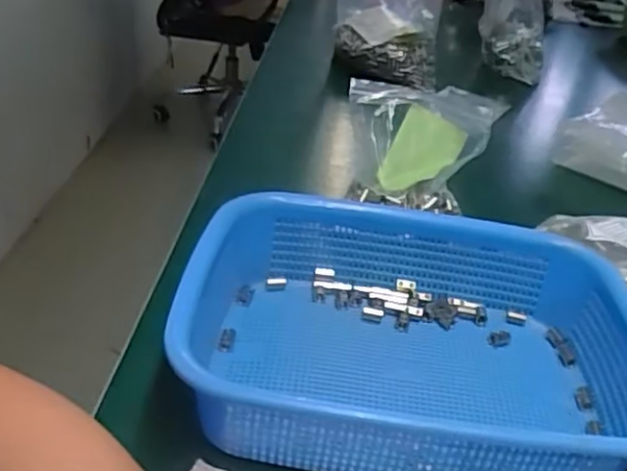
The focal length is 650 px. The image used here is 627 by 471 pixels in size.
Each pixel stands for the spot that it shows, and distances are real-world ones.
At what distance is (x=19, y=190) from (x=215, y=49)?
0.920 meters

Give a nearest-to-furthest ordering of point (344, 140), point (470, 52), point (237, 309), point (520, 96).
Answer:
1. point (237, 309)
2. point (344, 140)
3. point (520, 96)
4. point (470, 52)

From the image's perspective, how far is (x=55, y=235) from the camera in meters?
2.564

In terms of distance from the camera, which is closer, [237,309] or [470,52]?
[237,309]

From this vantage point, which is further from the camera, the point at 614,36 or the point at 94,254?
the point at 94,254

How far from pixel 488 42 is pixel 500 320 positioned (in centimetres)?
67.2

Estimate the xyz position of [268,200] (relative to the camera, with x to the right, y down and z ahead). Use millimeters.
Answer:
(-32, -25, 470)

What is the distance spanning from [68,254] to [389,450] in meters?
2.476

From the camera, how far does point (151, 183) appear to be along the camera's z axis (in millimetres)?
2597

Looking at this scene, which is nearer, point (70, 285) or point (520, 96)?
point (520, 96)

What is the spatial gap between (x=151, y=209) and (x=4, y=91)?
710mm

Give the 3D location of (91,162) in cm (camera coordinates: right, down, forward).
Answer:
(-87.3, -28.6, 260.2)

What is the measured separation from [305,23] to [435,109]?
0.678 meters

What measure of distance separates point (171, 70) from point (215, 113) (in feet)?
0.767

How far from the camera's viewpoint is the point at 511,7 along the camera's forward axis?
1.022 meters

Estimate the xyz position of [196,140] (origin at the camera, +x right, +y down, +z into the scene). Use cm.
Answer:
(-46.8, -38.0, 262.7)

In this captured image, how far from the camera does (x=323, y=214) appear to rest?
1.571ft

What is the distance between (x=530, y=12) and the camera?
1.056m

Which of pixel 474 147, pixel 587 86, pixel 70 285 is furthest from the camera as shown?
pixel 70 285

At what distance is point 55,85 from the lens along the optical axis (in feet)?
8.549

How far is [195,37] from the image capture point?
7.769 feet

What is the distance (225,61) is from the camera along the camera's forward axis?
266.7cm

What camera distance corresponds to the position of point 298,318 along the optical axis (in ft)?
1.555
